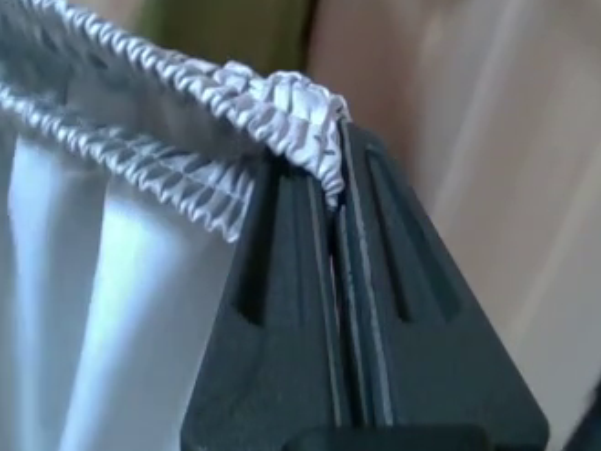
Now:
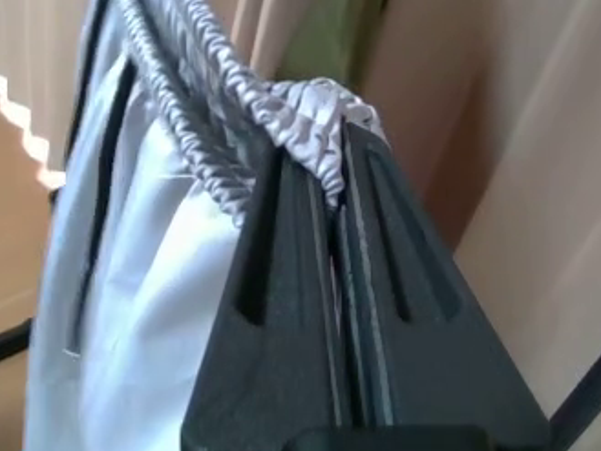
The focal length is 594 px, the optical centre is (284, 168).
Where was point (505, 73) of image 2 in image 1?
[427, 134]
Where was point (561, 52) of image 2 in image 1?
[480, 108]
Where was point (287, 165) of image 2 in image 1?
on the gripper
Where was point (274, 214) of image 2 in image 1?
on the gripper
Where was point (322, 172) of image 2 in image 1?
on the gripper
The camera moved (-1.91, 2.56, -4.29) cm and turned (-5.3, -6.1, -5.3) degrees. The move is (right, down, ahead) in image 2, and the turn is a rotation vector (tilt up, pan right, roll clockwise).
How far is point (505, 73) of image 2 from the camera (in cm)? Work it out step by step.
Same point in image 1: (427, 134)
Lens distortion: small
Without the rotation = (427, 134) rotated by (5.3, 6.1, 5.3) degrees = (503, 93)
Disparity in y = 93 - 73 = 20 px
Pixels from centre = 93 - 168 = -75 px
Depth = (focal length * move down - pixels from centre * move ahead) / disparity = (594 * 2.56 - (-75) * (-4.29)) / 20 = (1520.64 - 321.75) / 20 = 1198.89 / 20 = 59.9 cm
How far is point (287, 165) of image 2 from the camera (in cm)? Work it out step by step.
Same point in image 1: it moves with the camera, so can't triangulate
Estimated depth ~ 10.4 cm
